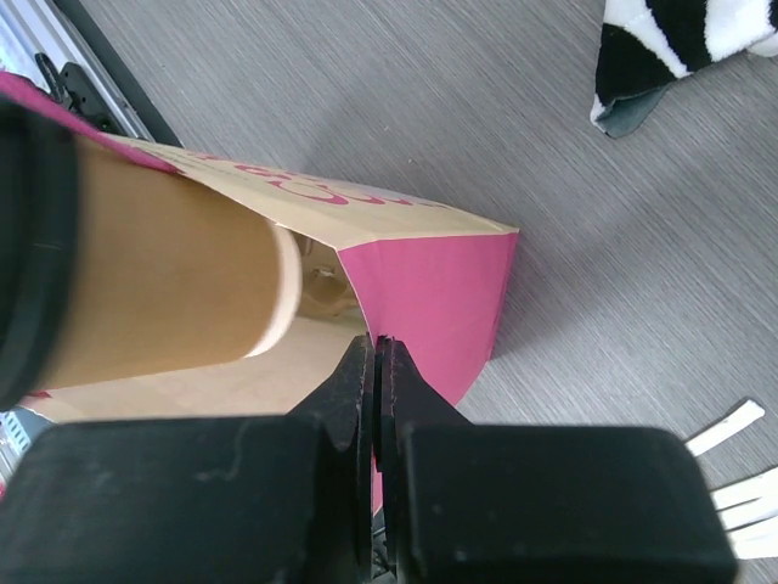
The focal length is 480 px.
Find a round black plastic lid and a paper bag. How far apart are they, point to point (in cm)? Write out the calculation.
Round black plastic lid: at (39, 157), depth ≈ 10.7 cm
Paper bag: at (409, 268), depth ≈ 17.1 cm
Offset across the image ≈ 8.9 cm
Depth offset = 17.1 − 10.7 = 6.4 cm
Straight-line distance = √(offset across the image² + depth offset²) = √(8.9² + 6.4²) = 11.0 cm
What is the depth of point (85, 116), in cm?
52.0
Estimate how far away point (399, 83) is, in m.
0.39
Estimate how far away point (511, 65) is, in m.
0.35
